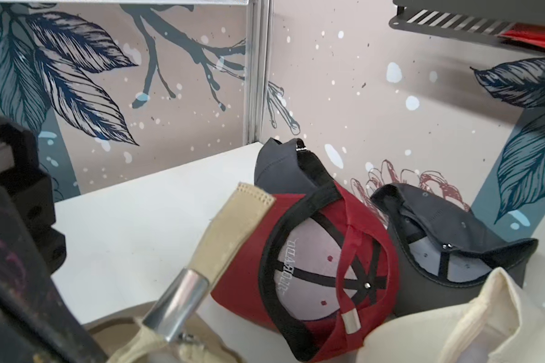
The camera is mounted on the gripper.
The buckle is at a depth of 10.0 cm.
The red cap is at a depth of 46.9 cm.
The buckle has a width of 1.1 cm.
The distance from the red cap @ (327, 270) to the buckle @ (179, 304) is 40.1 cm.
